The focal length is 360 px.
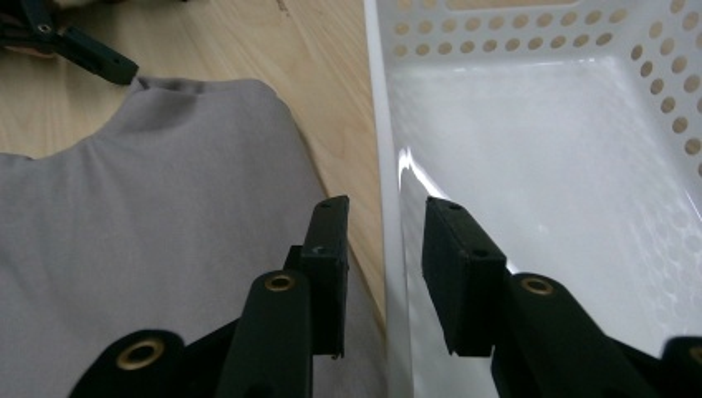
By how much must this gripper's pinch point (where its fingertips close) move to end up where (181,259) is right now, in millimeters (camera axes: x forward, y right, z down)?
(30, -76, 18)

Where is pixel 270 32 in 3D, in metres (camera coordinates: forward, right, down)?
(0.267, -0.059, -0.124)

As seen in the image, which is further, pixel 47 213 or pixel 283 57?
pixel 283 57

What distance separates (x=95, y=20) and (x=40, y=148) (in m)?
0.121

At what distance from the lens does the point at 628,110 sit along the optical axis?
0.212 metres

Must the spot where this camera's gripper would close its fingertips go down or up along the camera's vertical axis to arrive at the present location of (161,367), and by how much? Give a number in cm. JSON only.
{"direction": "down", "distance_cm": 1.9}

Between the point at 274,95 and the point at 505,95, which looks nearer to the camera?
the point at 274,95

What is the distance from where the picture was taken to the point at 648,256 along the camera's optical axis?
6.73 inches

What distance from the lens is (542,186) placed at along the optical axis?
7.56 inches

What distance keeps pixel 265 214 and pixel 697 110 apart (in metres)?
0.220

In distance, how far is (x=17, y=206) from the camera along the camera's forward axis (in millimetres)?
160

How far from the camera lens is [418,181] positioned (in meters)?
0.198

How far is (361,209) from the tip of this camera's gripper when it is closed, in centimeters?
8.0

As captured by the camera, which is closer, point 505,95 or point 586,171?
point 586,171

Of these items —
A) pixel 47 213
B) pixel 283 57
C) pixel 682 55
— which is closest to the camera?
pixel 47 213

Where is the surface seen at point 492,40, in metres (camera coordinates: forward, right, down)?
(0.223, 0.089, -0.098)

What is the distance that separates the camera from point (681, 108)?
189 mm

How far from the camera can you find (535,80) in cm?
22.8

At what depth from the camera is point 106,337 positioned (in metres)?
0.138

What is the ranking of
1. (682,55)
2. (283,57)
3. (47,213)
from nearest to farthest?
(47,213) < (682,55) < (283,57)

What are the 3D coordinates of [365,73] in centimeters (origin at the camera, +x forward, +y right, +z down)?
(24.0, 1.0, -8.3)

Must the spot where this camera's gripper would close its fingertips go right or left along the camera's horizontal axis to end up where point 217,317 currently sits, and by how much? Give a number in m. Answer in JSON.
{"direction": "left", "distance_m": 0.058}

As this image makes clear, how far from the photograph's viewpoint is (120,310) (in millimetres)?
139

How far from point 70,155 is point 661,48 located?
31.2cm

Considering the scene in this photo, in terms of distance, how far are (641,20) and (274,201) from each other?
0.767 ft

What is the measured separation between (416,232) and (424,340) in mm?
52

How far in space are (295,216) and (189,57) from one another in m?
0.173
